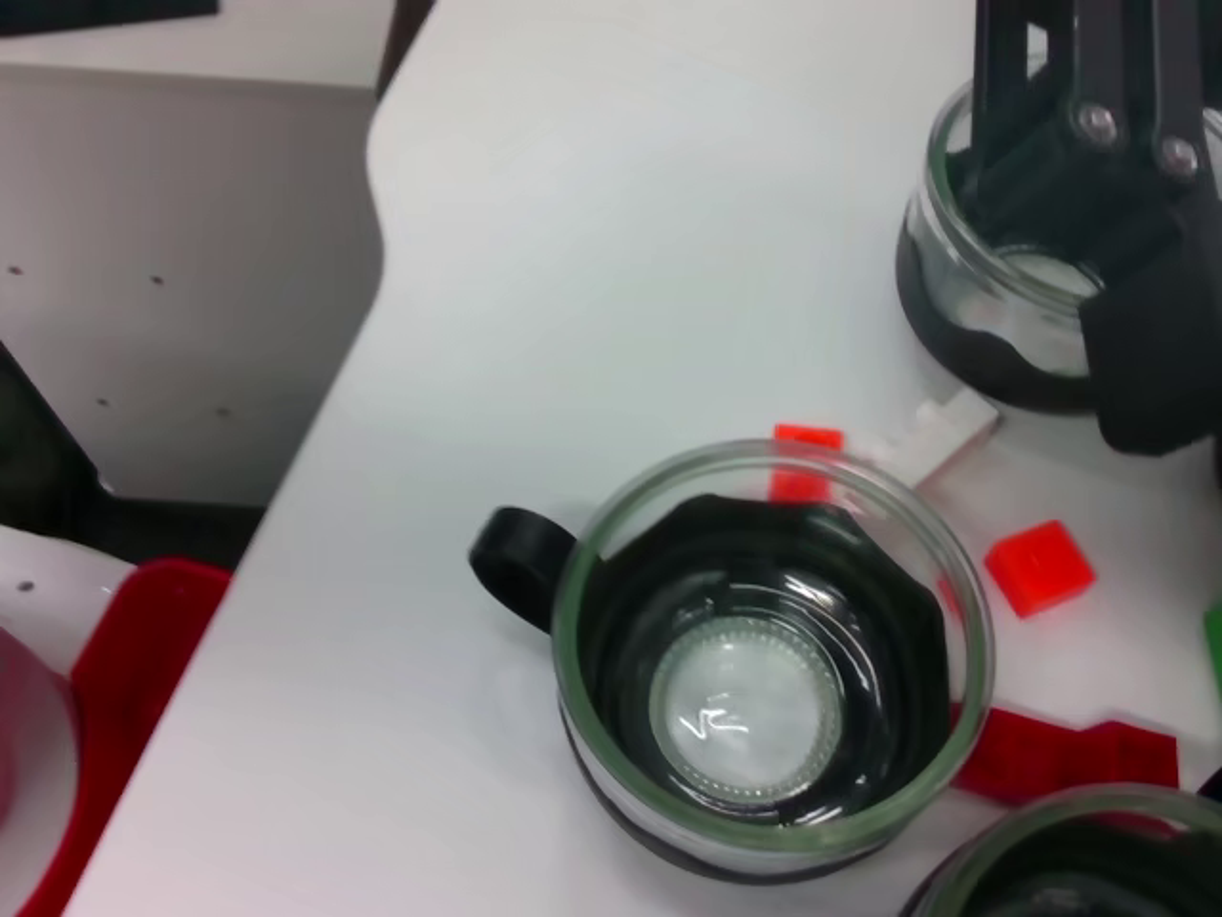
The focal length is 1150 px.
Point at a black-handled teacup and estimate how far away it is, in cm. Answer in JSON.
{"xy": [768, 658], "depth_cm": 23.8}
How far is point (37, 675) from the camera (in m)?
0.629
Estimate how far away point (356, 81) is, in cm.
60.4
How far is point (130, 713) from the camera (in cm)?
72.7
